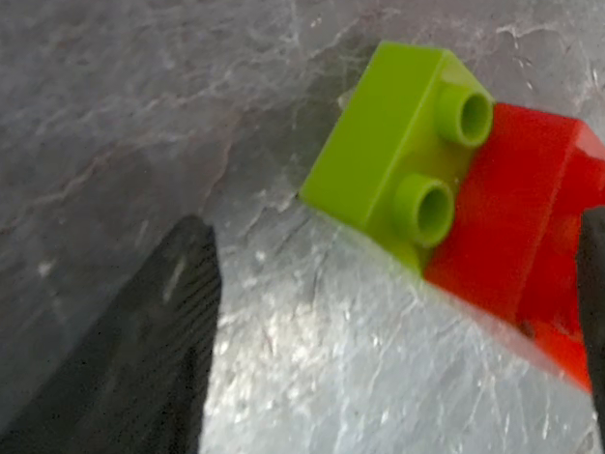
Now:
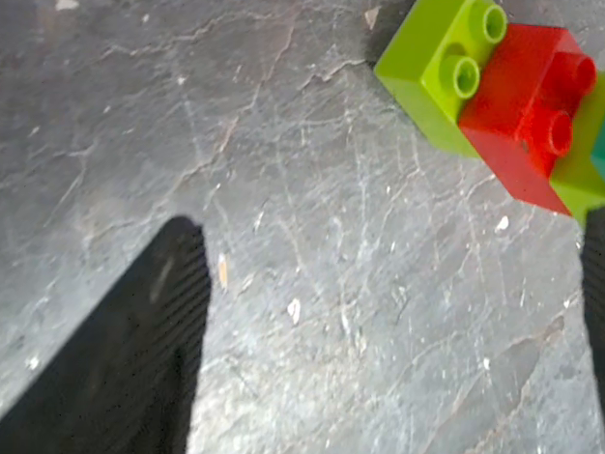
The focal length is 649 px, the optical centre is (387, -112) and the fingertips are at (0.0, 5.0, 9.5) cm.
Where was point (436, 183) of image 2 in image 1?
[439, 312]
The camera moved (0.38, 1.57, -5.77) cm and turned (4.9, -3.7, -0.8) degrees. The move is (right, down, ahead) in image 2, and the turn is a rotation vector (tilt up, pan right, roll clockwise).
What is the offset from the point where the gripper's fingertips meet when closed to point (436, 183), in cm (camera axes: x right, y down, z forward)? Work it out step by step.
In image 1: (439, 312)
Lens distortion: small
With the camera's turn undone = (439, 312) rotated by (-4.9, 3.7, 0.8) degrees = (479, 401)
Parallax in y = 401 − 183 = 218 px
Pixels from centre = 401 − (-112) = 513 px
Depth = (focal length × move down − pixels from centre × move ahead) / parallax = (649 × 1.57 − 513 × (-5.77)) / 218 = (1018.93 − (-2960.01)) / 218 = 3978.94 / 218 = 18.3 cm
Right of the camera ≈ 1.4 cm
Down from the camera ≈ 7.8 cm
Offset = (right, down, depth) − fingertips = (1.4, 7.8, 18.3) − (0.0, 5.0, 9.5) = (1.4, 2.8, 8.8) cm
Would closing now pinch that exact spot? no
